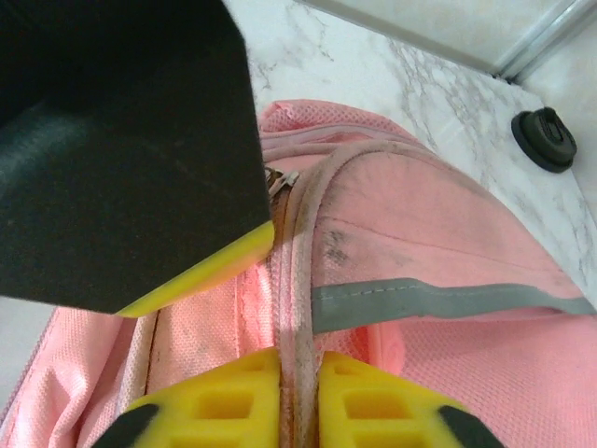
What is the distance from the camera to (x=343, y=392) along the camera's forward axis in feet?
0.22

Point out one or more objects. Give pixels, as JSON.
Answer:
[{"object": "pink fabric backpack", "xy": [466, 373]}]

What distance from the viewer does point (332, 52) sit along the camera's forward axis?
0.38m

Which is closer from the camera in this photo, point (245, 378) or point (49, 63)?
point (49, 63)

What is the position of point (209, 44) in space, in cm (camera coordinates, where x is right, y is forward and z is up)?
(-1.0, 4.2, 2.1)

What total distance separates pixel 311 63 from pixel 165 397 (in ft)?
1.15

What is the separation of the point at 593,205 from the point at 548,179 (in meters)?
0.06

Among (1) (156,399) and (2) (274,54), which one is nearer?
(1) (156,399)

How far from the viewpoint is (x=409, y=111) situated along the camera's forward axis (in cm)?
38.3

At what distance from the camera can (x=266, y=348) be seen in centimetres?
8.8

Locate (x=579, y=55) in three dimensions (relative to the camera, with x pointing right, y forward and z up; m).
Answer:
(0.367, 0.475, 0.224)

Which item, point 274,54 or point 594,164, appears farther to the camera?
point 594,164

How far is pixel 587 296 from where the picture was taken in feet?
1.16

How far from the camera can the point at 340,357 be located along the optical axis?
8.5 cm

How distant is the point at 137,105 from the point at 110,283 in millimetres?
33

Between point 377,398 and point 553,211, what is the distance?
0.42 metres

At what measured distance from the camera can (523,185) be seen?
401mm

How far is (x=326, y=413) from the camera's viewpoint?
63mm
